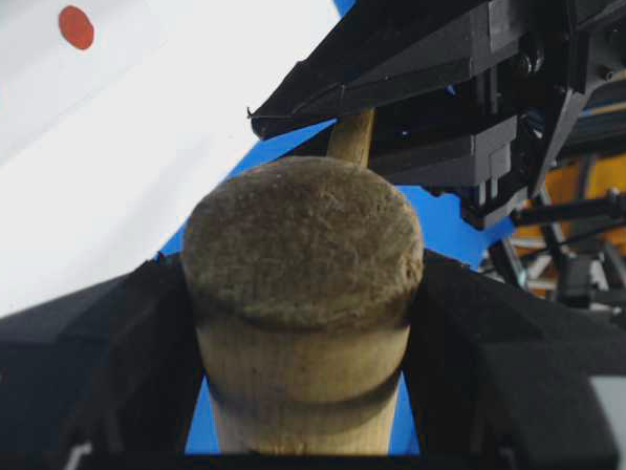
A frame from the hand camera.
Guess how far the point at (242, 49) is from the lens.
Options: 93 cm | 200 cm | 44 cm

44 cm

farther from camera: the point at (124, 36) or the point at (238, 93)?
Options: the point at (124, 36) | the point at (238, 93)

the point at (238, 93)

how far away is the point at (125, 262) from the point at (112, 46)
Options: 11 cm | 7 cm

11 cm

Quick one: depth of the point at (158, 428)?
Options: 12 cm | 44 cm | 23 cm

12 cm

